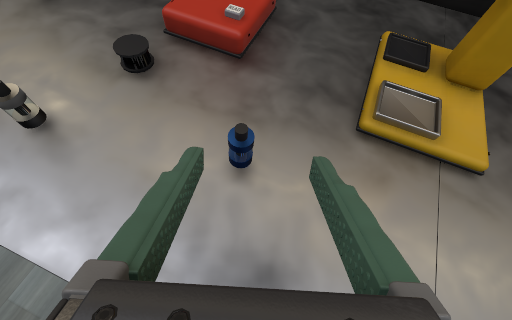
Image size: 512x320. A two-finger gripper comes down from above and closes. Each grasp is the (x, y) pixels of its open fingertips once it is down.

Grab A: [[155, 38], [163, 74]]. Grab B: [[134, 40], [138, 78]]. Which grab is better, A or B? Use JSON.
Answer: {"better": "B", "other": "slips"}

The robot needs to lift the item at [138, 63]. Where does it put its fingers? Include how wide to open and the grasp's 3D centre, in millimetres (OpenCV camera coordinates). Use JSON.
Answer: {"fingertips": [[110, 64], [161, 52]], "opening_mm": 64, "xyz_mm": [-154, -131, 318]}

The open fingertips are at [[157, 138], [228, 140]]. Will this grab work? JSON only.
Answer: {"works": false, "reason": "finger_hits_object"}

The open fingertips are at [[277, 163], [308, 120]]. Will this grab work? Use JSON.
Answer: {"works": false, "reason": "misses"}

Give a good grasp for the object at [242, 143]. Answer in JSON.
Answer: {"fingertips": [[216, 147], [264, 148]]}

